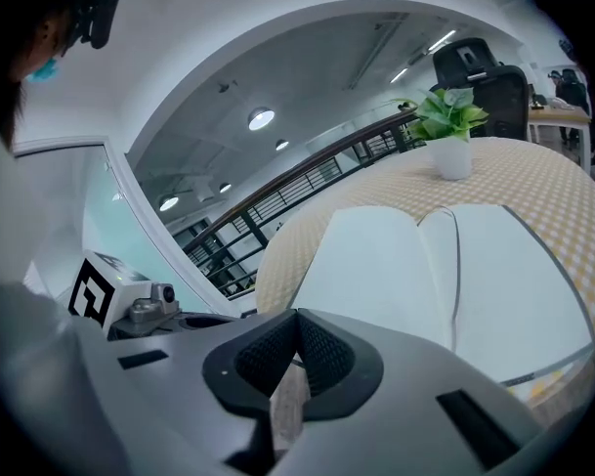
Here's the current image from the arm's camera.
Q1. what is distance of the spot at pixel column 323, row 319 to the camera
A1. Its depth is about 0.089 m.

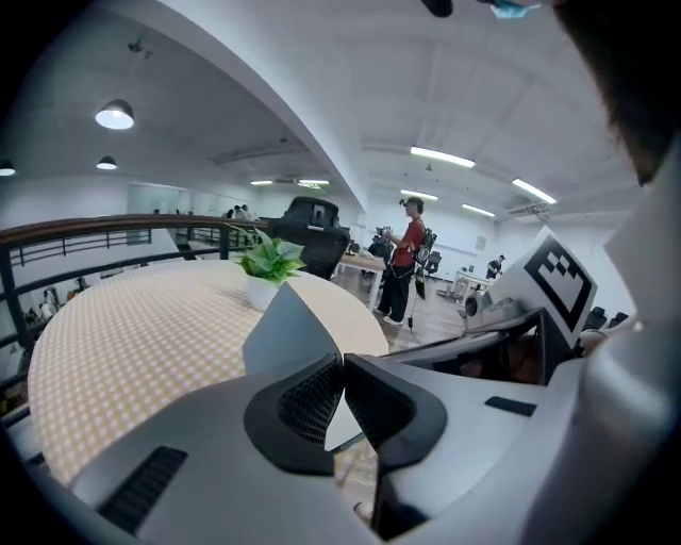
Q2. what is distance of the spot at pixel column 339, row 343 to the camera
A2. Its depth is about 0.340 m.

